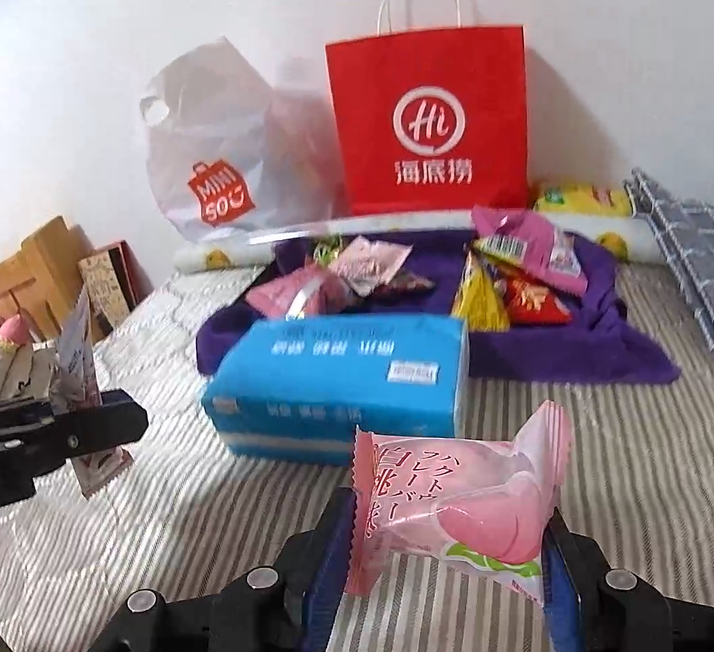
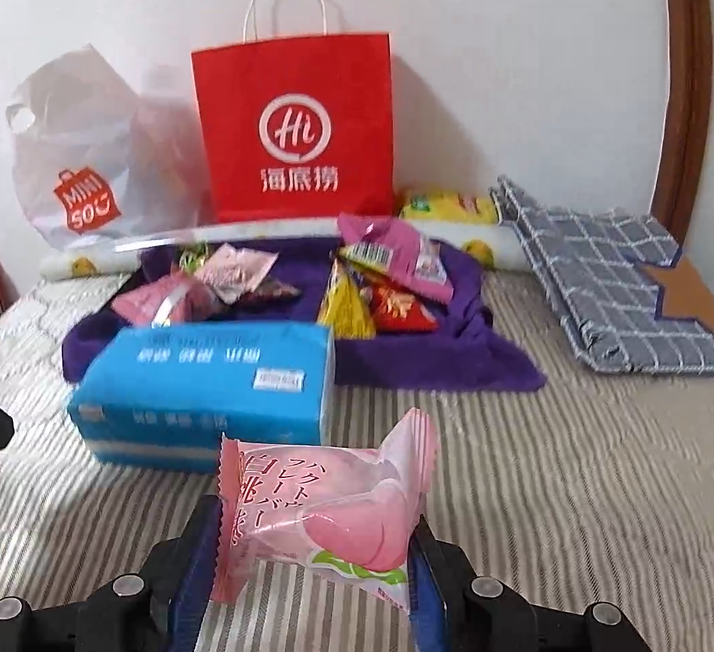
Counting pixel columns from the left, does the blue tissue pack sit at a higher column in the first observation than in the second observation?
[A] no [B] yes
[B] yes
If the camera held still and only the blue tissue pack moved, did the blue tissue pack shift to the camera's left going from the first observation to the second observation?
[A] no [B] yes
[B] yes
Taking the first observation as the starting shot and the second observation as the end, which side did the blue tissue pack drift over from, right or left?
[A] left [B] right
[B] right
